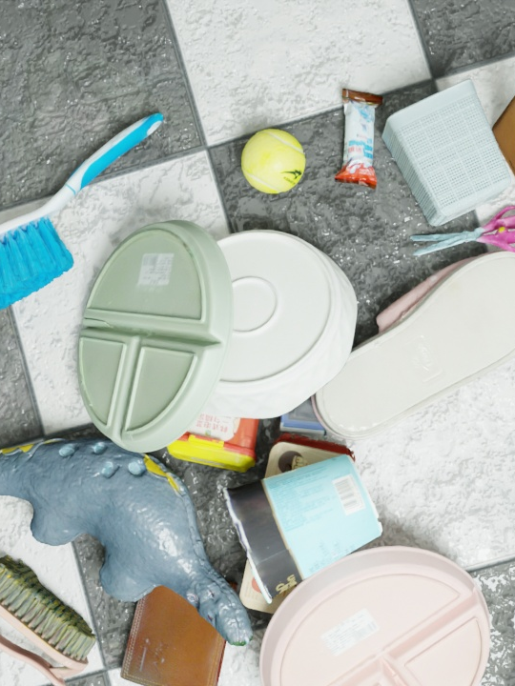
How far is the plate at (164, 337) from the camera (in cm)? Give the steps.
Opposite edges: (185, 221), (128, 451)
Actual size ≈ 22.7 cm
Size in the image = √((185 − 128)² + (451 − 221)²) = 237 px
Focal length ≈ 880 px
Distance = focal length × actual size ÷ size in the image = 880 × 22.7 ÷ 237 = 84.3 cm
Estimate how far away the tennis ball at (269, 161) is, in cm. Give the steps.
Opposite edges: (273, 128), (273, 194)
Actual size ≈ 6.8 cm
Size in the image = 194 − 128 = 66 px
Distance = focal length × actual size ÷ size in the image = 880 × 6.8 ÷ 66 = 90.7 cm
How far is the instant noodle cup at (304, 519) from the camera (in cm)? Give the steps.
Opposite edges: (243, 548), (374, 504)
Actual size ≈ 12.4 cm
Size in the image = √((374 − 243)² + (548 − 504)²) = 138 px
Distance = focal length × actual size ÷ size in the image = 880 × 12.4 ÷ 138 = 79.1 cm
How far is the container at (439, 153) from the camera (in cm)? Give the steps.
Opposite edges: (423, 99), (476, 208)
Actual size ≈ 12.2 cm
Size in the image = √((476 − 423)² + (208 − 99)²) = 121 px
Distance = focal length × actual size ÷ size in the image = 880 × 12.2 ÷ 121 = 88.7 cm
